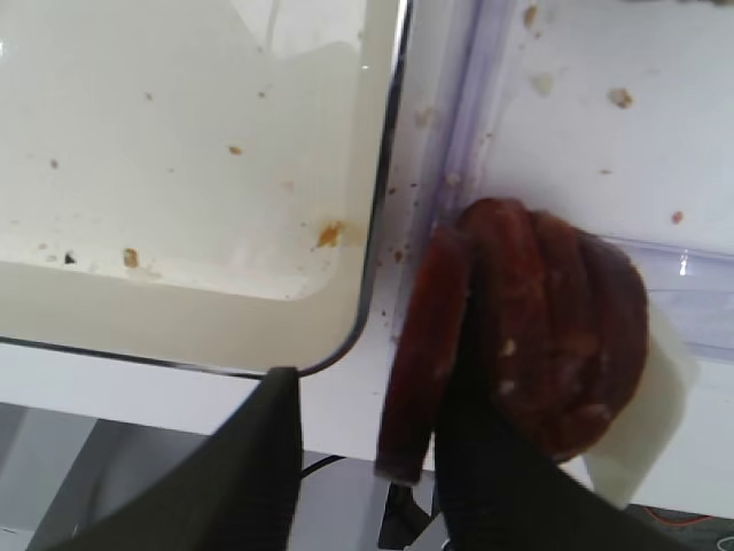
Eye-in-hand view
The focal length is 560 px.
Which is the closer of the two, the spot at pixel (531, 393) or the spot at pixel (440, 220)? The spot at pixel (531, 393) is nearer the lens.
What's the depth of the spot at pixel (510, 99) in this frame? About 139 millimetres from the camera.
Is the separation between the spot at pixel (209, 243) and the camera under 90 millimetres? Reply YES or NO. NO.
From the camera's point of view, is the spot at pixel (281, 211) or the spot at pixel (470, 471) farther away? That's the spot at pixel (281, 211).
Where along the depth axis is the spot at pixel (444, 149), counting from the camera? 147 millimetres, roughly.
